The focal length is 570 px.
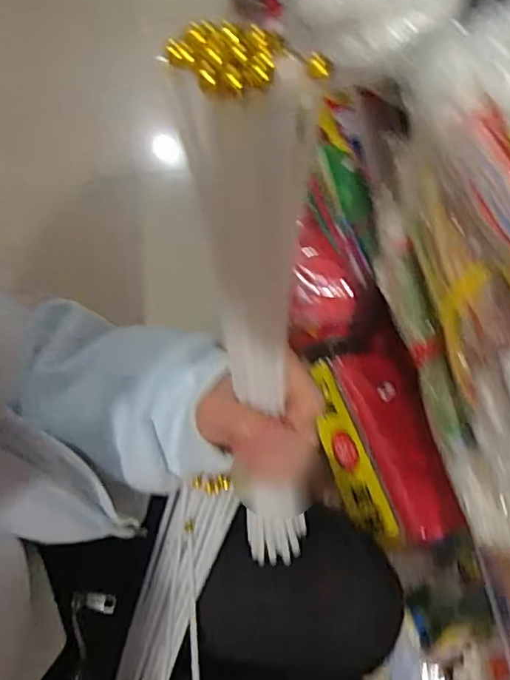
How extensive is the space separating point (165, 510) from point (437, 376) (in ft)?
0.90

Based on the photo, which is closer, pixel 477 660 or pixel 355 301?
pixel 477 660

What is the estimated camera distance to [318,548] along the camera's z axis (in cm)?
55.9

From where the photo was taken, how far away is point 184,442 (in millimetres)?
369

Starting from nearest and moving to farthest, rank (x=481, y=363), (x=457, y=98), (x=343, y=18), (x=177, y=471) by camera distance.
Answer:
(x=457, y=98) < (x=481, y=363) < (x=343, y=18) < (x=177, y=471)

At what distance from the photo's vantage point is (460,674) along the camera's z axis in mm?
627

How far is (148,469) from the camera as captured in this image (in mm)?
388

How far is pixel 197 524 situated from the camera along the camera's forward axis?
0.53 meters

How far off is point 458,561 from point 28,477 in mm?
533

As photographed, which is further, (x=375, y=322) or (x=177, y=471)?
(x=375, y=322)

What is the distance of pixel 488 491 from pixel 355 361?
468 millimetres

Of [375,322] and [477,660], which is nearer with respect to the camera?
[477,660]

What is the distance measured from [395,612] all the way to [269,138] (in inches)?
18.60

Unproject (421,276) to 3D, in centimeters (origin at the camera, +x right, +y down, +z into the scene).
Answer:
(11.7, -4.5, 39.7)

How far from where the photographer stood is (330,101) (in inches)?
30.64

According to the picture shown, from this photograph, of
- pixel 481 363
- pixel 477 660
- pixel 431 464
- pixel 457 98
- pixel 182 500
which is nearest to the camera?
pixel 457 98

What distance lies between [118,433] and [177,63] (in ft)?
0.81

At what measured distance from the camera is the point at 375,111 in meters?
0.76

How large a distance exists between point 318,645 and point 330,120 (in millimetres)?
628

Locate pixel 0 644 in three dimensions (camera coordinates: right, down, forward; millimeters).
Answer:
(-141, 167, 337)

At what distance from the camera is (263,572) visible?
0.54 metres

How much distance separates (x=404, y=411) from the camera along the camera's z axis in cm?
73.4

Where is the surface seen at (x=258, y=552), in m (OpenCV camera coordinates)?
(0.003, 0.161, 0.457)
